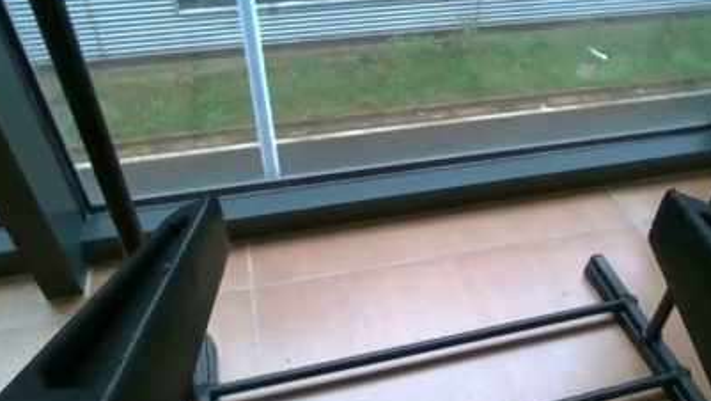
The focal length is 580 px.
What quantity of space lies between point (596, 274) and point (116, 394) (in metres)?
0.591

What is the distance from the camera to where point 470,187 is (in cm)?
73.0

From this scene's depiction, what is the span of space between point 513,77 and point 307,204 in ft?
1.108

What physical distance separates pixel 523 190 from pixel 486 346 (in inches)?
10.39

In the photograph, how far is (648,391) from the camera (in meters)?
0.512

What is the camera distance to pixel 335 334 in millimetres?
578

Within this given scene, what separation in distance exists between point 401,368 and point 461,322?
8.7 centimetres

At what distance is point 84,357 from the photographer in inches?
5.08

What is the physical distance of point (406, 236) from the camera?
692mm

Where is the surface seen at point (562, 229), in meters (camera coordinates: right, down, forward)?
(0.257, 0.036, 0.697)

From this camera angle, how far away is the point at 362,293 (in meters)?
0.620

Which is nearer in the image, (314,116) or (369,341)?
(369,341)

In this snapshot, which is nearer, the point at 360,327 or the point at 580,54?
the point at 360,327

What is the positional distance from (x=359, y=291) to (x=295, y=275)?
7.9 cm

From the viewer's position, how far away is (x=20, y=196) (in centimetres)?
64.2

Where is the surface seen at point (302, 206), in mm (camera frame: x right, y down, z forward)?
(-62, 8, 706)

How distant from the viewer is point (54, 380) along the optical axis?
0.120 meters

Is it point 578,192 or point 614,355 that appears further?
point 578,192

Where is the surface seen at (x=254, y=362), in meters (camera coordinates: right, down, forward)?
(-0.095, 0.155, 0.553)

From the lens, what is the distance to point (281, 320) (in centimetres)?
59.4

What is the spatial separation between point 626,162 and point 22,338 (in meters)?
0.746
